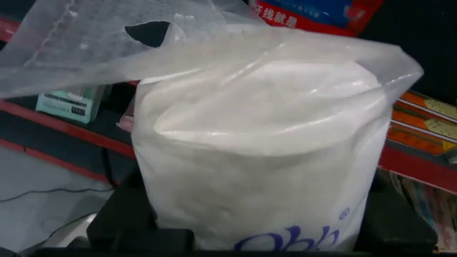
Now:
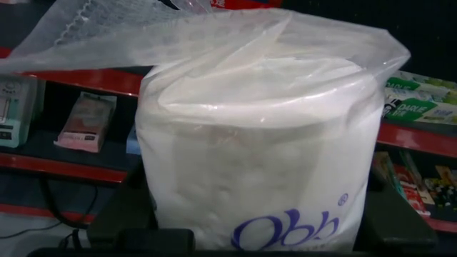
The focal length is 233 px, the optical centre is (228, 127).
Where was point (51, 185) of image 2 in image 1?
[109, 155]
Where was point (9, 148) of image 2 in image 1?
[82, 123]
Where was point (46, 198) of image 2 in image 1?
[105, 167]
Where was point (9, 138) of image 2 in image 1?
[83, 114]
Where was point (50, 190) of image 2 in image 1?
[108, 160]
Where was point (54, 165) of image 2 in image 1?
[114, 143]
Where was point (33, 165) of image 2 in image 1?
[97, 141]
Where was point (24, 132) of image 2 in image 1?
[95, 111]
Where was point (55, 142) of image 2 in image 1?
[117, 123]
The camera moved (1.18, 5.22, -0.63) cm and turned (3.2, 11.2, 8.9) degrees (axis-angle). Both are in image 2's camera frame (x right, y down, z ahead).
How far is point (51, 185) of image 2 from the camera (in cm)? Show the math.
Same point in image 1: (109, 155)
Lens distortion: small
Corrected for the turn = (109, 155) rotated by (-3.2, -11.2, -8.9) degrees = (51, 198)
Shift in y = 198 - 185 = 13 px
Pixels from centre = 198 - 127 = 71 px
Depth = (focal length * move down - pixels from centre * move ahead) / shift = (233 * 5.22 - 71 * (-0.63)) / 13 = (1216.26 - (-44.73)) / 13 = 1260.99 / 13 = 97.0 cm
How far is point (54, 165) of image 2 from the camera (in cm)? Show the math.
Same point in image 1: (114, 143)
Lens distortion: small
Corrected for the turn = (114, 143) rotated by (-3.2, -11.2, -8.9) degrees = (55, 183)
Shift in y = 183 - 165 = 18 px
Pixels from centre = 183 - 127 = 56 px
Depth = (focal length * move down - pixels from centre * move ahead) / shift = (233 * 5.22 - 56 * (-0.63)) / 18 = (1216.26 - (-35.28)) / 18 = 1251.54 / 18 = 69.5 cm
